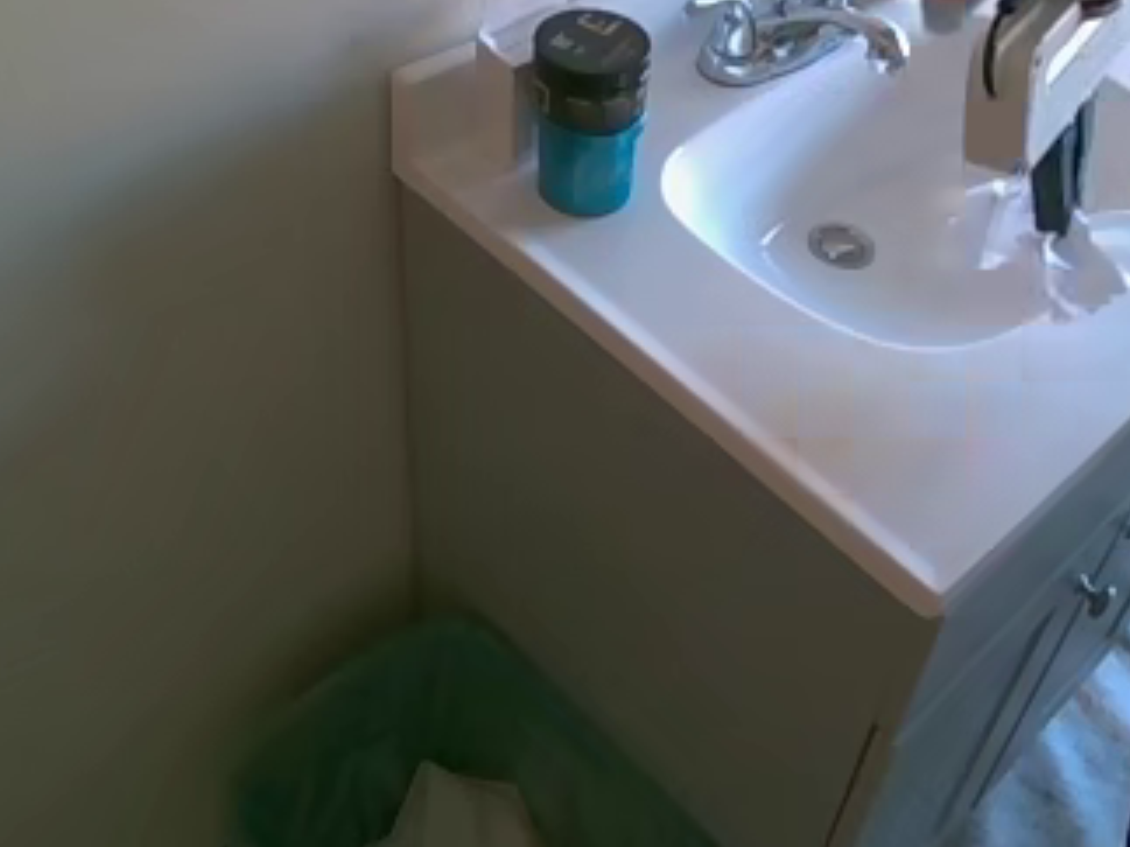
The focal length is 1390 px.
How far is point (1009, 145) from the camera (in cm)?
70.6
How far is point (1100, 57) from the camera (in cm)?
77.2
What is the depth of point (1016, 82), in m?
0.688
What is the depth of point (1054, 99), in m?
0.730
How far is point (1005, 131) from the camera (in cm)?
70.3
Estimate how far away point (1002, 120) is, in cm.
70.1
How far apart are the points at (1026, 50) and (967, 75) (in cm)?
3.3
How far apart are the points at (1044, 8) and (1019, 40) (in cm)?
3.2
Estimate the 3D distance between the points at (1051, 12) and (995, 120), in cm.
6.2
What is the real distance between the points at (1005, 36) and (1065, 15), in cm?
4.4
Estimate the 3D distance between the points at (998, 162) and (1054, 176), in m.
0.105
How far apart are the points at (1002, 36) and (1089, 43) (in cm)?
9.1
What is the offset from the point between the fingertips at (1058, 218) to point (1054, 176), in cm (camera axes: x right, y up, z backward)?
-1.1, 2.3, 3.8
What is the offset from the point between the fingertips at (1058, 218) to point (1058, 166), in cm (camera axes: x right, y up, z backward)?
-1.0, 2.9, 4.6
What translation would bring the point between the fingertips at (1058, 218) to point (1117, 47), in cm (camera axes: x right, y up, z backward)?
2.2, 9.6, 5.4
